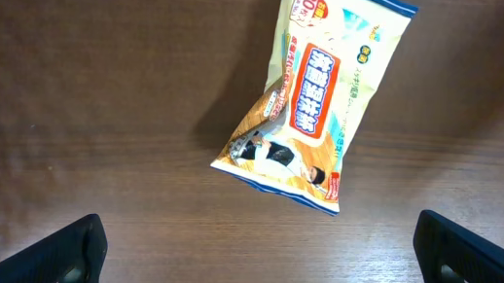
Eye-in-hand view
Query: Camera distance of the snack bag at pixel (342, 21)? Measure in millimeters.
Result: approx. 303 mm
Query: What lateral offset do the fingertips have to make up to be aligned with the snack bag? Measure in millimeters.
Result: right 76 mm
Query: wrist view, fingers at the snack bag, up or down?
Result: up
